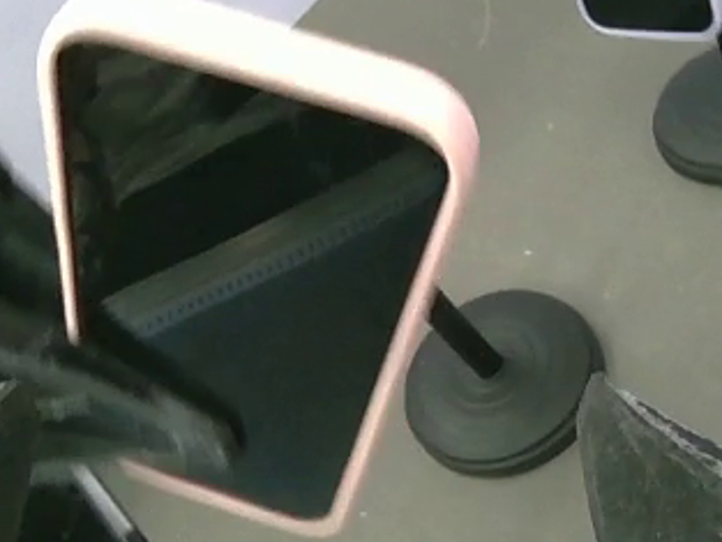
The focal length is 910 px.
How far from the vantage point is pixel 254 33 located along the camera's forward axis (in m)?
0.139

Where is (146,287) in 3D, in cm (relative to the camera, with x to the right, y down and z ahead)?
(-4.4, 0.3, 18.4)

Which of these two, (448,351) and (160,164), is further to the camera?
(448,351)

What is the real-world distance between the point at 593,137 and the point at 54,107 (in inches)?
18.96

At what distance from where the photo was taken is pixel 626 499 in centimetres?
12.9

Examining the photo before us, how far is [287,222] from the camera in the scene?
0.160 metres

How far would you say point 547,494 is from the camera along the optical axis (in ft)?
1.481

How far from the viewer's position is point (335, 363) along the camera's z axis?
0.603 ft

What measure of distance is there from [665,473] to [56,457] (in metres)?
0.162

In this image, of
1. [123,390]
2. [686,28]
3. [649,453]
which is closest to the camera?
[649,453]

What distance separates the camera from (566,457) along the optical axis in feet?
1.508

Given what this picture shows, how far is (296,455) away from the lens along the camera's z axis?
0.213m

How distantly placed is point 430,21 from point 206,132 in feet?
2.106

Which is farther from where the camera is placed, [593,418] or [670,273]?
[670,273]

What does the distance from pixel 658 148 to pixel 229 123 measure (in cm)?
45.7

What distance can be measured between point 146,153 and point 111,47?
0.88 inches

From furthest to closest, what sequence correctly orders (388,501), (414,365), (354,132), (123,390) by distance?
(414,365) > (388,501) > (123,390) > (354,132)

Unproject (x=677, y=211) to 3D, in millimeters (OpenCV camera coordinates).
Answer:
(179, -34, 519)

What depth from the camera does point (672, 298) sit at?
485 millimetres

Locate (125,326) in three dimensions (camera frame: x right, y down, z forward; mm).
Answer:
(-52, 12, 197)

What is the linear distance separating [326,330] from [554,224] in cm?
40.1

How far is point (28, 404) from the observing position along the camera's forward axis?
0.143 m

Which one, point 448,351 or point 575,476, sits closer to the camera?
point 575,476
